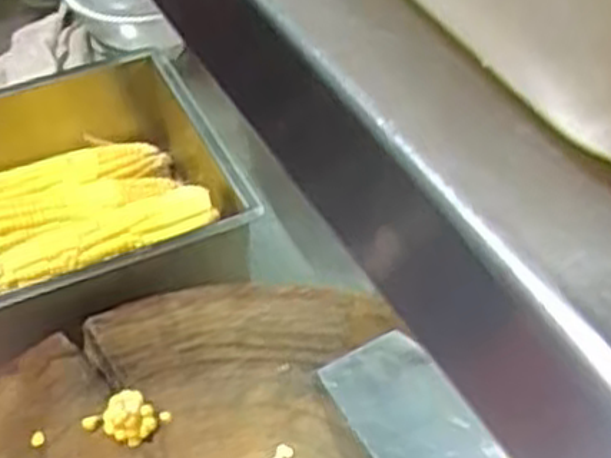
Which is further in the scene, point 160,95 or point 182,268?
point 160,95

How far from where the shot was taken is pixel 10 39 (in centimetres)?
105.6

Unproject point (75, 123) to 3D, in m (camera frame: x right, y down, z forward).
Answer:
(-0.205, -0.094, 0.893)

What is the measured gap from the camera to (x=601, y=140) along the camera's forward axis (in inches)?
4.95

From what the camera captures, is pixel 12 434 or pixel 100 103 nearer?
pixel 12 434

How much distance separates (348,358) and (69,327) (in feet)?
0.650

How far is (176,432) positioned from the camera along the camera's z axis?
64.7 cm

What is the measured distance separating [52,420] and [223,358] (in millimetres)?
121

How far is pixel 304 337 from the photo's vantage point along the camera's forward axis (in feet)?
2.281

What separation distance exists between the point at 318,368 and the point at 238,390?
56 millimetres

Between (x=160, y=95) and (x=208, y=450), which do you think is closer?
(x=208, y=450)

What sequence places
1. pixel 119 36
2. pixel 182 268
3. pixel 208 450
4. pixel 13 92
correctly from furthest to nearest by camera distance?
pixel 119 36 > pixel 13 92 > pixel 182 268 > pixel 208 450

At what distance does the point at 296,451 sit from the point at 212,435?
56mm

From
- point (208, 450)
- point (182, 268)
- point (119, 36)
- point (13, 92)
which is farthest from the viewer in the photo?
point (119, 36)

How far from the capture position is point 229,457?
63.2cm

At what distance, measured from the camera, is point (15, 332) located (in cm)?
69.2

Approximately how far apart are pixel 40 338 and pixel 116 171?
21.9 cm

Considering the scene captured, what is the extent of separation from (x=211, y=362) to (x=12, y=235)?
0.786 feet

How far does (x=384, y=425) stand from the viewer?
24.85 inches

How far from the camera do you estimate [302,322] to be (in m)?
0.701

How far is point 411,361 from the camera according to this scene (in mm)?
690

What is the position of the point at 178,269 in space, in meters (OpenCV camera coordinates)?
(-0.090, 0.029, 0.711)

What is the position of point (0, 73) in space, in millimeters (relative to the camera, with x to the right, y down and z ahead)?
(-308, -157, 1010)
